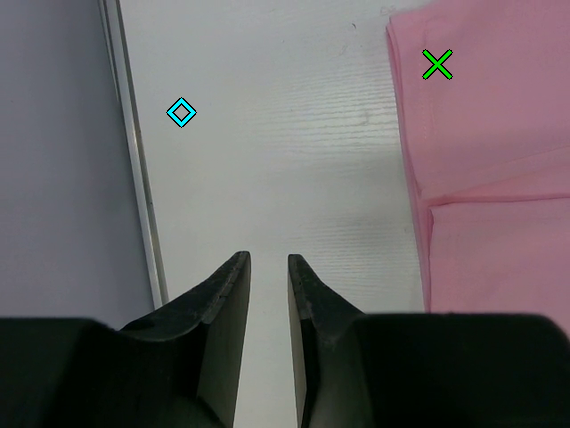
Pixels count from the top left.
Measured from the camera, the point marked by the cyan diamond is 30.3cm away.
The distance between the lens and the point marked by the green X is 23.7cm.
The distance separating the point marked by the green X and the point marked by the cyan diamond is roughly 20.6cm.
